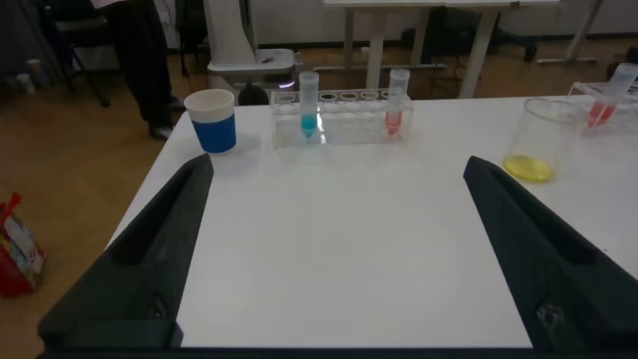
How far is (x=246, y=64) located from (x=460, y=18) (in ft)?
7.519

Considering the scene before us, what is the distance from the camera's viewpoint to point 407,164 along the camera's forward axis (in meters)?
0.522

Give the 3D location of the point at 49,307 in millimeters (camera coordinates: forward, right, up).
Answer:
(1088, -903, -440)

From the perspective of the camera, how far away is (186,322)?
1.047 feet

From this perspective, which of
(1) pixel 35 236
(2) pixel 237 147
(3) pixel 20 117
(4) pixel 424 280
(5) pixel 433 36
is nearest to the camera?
(4) pixel 424 280

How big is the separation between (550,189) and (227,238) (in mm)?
466

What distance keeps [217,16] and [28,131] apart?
143.8 cm

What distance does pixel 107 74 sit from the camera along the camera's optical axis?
111.27 inches

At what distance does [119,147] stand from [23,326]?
3.614 feet

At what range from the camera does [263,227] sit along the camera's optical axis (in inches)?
16.41

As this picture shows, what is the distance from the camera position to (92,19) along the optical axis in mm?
2511

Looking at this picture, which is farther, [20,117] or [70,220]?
[20,117]

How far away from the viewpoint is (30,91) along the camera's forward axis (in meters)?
2.534

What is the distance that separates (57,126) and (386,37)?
3.049m

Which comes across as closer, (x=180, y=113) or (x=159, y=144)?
(x=159, y=144)

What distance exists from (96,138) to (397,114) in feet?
6.775

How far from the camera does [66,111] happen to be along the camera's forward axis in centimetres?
226.8

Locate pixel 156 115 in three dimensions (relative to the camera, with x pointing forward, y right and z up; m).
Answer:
(1.880, -0.925, 0.373)

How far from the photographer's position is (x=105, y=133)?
79.59 inches

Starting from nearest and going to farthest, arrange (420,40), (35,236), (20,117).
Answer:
(35,236), (20,117), (420,40)

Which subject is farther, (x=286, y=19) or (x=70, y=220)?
(x=286, y=19)

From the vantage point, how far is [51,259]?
1251 millimetres

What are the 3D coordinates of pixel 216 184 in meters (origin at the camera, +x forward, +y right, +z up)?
(0.482, -0.145, -0.009)
